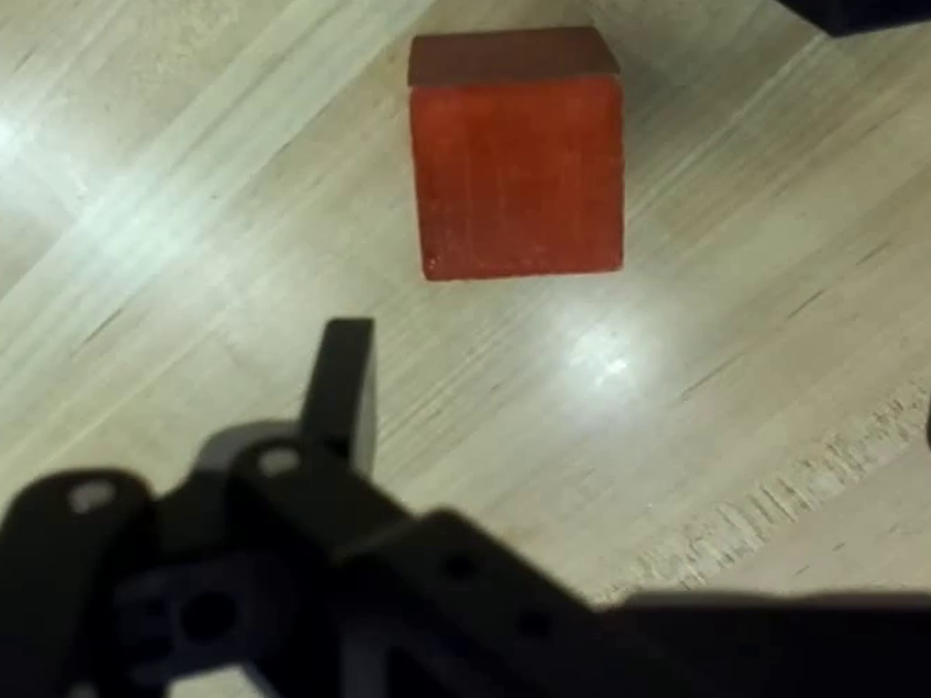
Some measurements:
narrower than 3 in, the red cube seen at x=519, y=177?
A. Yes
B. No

A. Yes

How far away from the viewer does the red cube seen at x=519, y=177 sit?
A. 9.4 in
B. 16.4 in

A. 9.4 in

